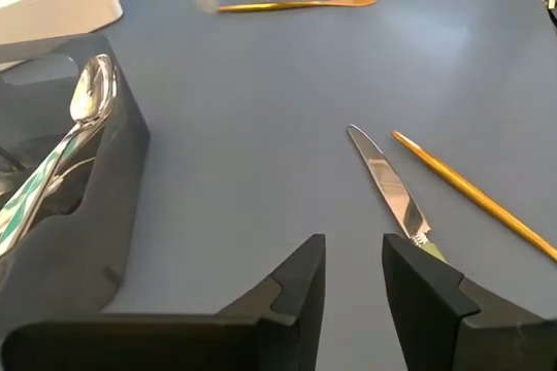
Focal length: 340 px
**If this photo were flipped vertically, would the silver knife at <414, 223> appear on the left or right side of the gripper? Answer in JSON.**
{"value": "right"}

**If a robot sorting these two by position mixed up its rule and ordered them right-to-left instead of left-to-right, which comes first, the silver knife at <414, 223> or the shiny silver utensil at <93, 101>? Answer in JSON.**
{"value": "the silver knife"}

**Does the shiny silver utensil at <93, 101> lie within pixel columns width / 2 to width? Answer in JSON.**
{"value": "no"}

